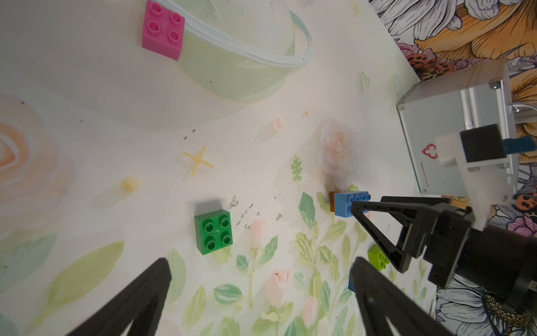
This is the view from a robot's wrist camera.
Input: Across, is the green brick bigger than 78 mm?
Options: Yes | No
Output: No
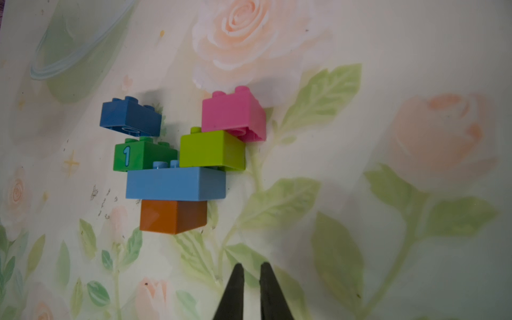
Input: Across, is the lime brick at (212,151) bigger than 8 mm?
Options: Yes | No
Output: Yes
